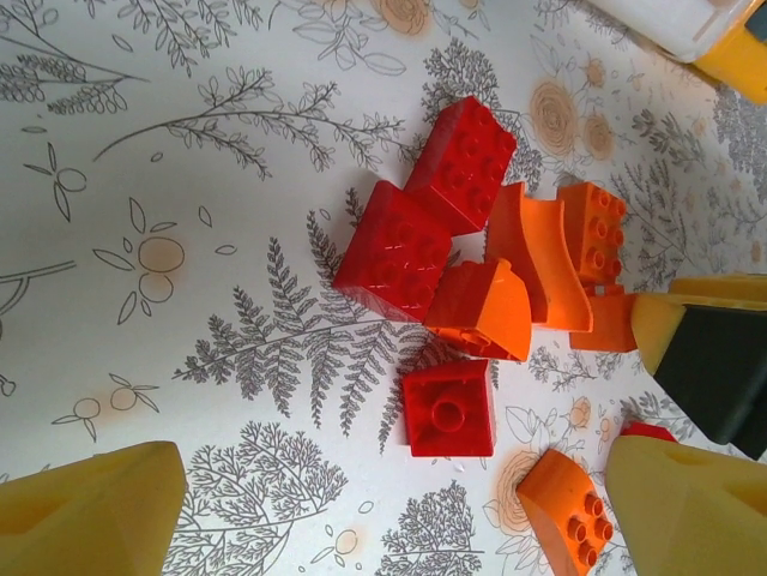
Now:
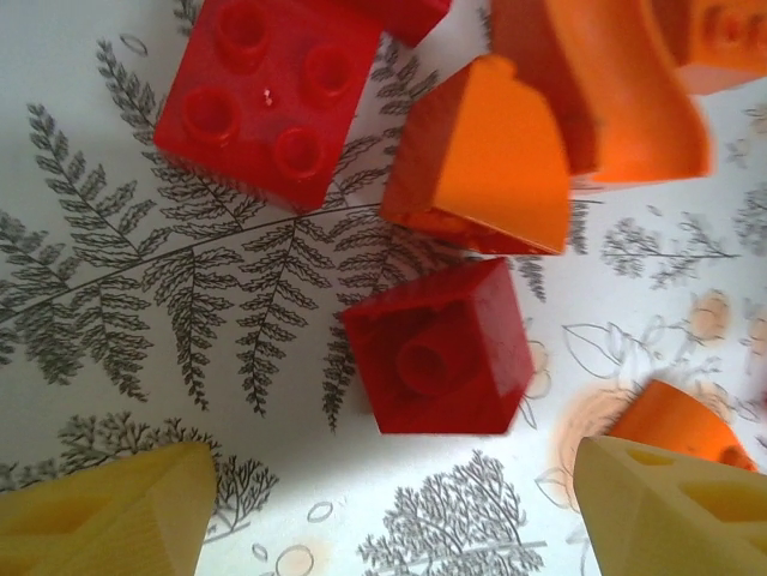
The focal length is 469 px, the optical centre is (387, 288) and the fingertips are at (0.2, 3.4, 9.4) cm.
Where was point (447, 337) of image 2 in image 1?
[463, 399]
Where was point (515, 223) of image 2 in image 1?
[508, 343]
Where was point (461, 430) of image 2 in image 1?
[462, 456]
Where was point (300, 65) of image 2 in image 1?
[422, 251]
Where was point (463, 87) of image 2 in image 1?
[493, 272]
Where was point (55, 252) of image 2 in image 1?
[264, 320]
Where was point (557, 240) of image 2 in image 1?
[525, 355]
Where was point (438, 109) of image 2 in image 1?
[474, 278]
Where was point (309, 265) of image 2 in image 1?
[385, 348]
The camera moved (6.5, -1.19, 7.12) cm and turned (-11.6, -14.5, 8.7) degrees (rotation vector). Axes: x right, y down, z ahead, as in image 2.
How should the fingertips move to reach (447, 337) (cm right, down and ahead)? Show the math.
Same point in image 1: (463, 399)
Lens distortion: small
Without the rotation = (463, 399) rotated by (11.6, 14.5, -8.7) degrees = (599, 284)
Shift in x = 599 - 447 = 152 px
Pixels from centre = 599 - 387 = 212 px
Depth = (focal length * move right - pixels from centre * move ahead) / shift = (469 * 6.5 - 212 * 7.12) / 152 = (3048.5 - 1509.44) / 152 = 1539.06 / 152 = 10.1 cm
Right of the camera = (x - centre x) * depth / focal length = (447 - 387) * 10.1 / 469 = 1.3 cm
Down from the camera = (y - centre y) * depth / focal length = (337 - 288) * 10.1 / 469 = 1.1 cm
From the fingertips = (right, down, depth) - fingertips = (1.3, 1.1, 10.1) - (0.2, 3.4, 9.4) = (1.1, -2.3, 0.7) cm
Between the fingers? no
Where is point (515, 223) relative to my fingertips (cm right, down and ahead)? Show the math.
Same point in image 1: (508, 343)
Lens distortion: small
Without the rotation = (508, 343) rotated by (11.6, 14.5, -8.7) degrees = (647, 218)
Shift in x = 647 - 515 = 132 px
Pixels from centre = 647 - 387 = 260 px
Depth = (focal length * move right - pixels from centre * move ahead) / shift = (469 * 6.5 - 260 * 7.12) / 132 = (3048.5 - 1851.2) / 132 = 1197.3 / 132 = 9.1 cm
Right of the camera = (x - centre x) * depth / focal length = (515 - 387) * 9.1 / 469 = 2.5 cm
Down from the camera = (y - centre y) * depth / focal length = (223 - 288) * 9.1 / 469 = -1.3 cm
From the fingertips = (right, down, depth) - fingertips = (2.5, -1.3, 9.1) - (0.2, 3.4, 9.4) = (2.3, -4.7, -0.3) cm
Between the fingers? no
